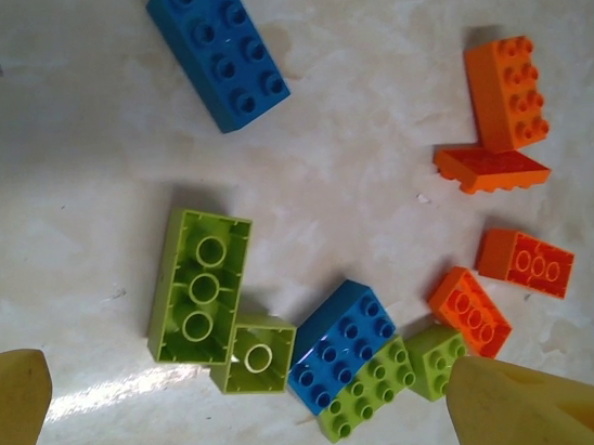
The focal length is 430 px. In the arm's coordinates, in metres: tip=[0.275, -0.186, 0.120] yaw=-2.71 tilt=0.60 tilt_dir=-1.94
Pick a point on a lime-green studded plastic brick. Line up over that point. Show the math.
Lime-green studded plastic brick: at (201, 286)
Where the gripper would land: (147, 287)
Offset right in the image: about 0.021 m
Offset up in the image: about 0.000 m
Image right, in the arm's axes = (cos(yaw), sin(yaw)) = (cos(-2.71), sin(-2.71)) = (-0.908, -0.418)
Image up, in the arm's axes = (-sin(yaw), cos(yaw)) = (0.418, -0.908)
Move = offset right * image right + offset up * image up = 0.021 * (-0.908, -0.418) + 0.000 * (0.418, -0.908) = (-0.019, -0.009) m
Goal = tip + move = (0.275, -0.186) + (-0.019, -0.009) = (0.256, -0.195) m
Length of the move = sqrt((-0.019)^2 + (-0.009)^2) = 0.021 m
Already lined up (within 0.02 m)? 0.021 >= 0.02, so no
